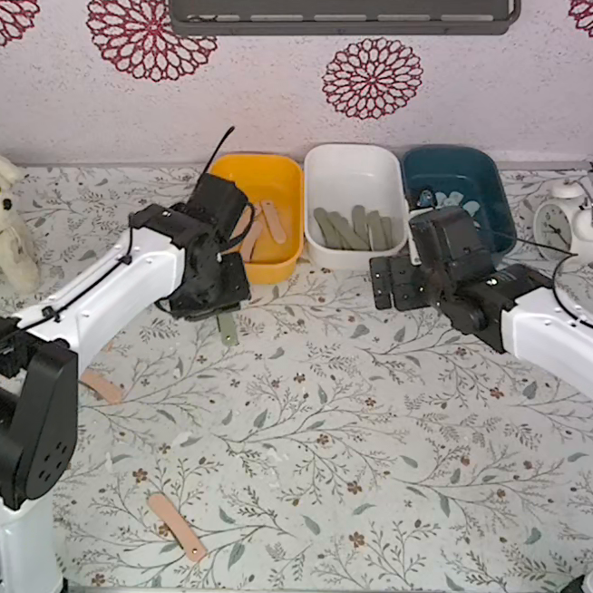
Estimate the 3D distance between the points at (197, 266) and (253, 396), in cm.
33.6
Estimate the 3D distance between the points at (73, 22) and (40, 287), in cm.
42.1
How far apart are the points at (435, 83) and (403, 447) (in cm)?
60.9
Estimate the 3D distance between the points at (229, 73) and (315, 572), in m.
0.76
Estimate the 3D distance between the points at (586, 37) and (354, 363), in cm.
64.0
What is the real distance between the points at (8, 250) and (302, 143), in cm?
54.9
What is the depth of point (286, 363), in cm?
98.8
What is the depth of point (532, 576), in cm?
80.7
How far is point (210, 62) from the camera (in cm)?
111.3
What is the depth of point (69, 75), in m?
1.13
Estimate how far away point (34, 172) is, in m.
1.23
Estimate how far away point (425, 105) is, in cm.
119.1
